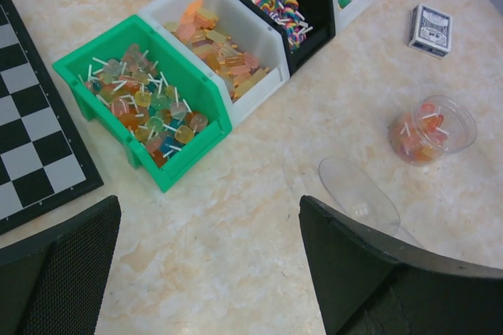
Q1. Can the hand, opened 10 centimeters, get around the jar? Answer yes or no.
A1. yes

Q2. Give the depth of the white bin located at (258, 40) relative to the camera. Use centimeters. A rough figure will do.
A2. roughly 41 centimeters

